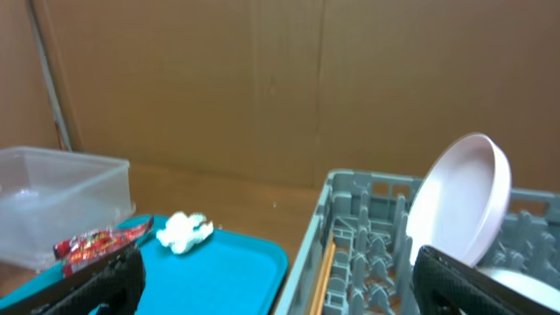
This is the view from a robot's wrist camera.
Question: Along the line the hand is pointing, how far ahead of the fingertips does the white tissue lie? A rough figure will do.
Answer: 10 inches

Question: how far is the red wrapper off the gripper centerline, left or right? A rough figure will do.
Answer: left: 10 inches

Question: Lateral shift needed to align the end effector with the white tissue? A rough figure will do.
Answer: left: 6 inches

